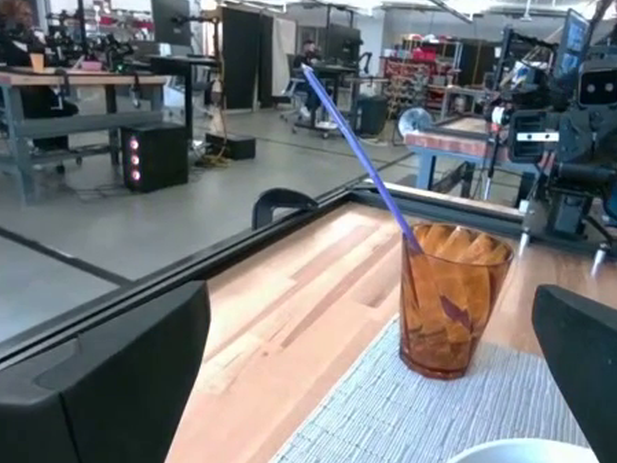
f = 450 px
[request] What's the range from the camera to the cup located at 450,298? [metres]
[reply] Approximately 0.34 metres.
